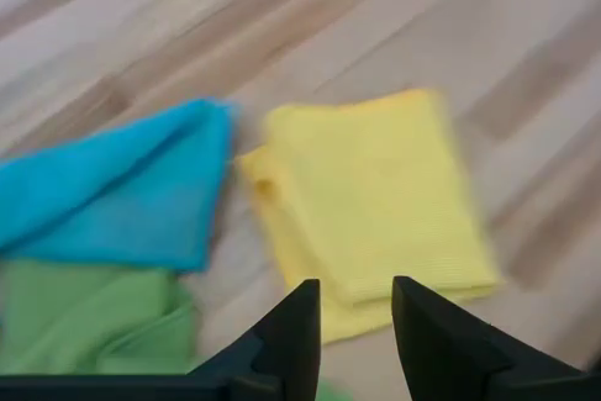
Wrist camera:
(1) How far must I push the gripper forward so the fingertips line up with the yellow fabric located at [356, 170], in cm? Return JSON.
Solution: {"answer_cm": 18.0}
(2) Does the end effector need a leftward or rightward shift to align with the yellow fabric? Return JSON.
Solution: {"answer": "right"}
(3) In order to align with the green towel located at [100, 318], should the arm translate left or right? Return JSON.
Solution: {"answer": "left"}
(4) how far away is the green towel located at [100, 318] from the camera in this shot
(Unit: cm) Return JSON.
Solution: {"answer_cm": 24.3}
